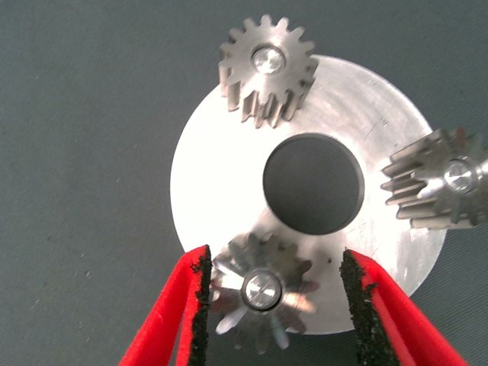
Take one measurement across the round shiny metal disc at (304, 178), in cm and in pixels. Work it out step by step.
Actual size ≈ 13.7 cm
Opposite edges: (199, 106), (432, 266)
Size in the image = sqrt((432 - 199)^2 + (266 - 106)^2) = 283 px
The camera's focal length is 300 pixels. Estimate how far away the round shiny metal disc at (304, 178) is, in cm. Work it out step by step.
Depth = focal length * actual size / size in the image = 300 * 13.7 / 283 = 14.5 cm
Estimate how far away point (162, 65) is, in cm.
15.3
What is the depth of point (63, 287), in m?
0.130
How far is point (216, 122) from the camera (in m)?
0.145
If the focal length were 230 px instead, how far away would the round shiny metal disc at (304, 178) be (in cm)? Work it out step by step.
Depth = focal length * actual size / size in the image = 230 * 13.7 / 283 = 11.1 cm
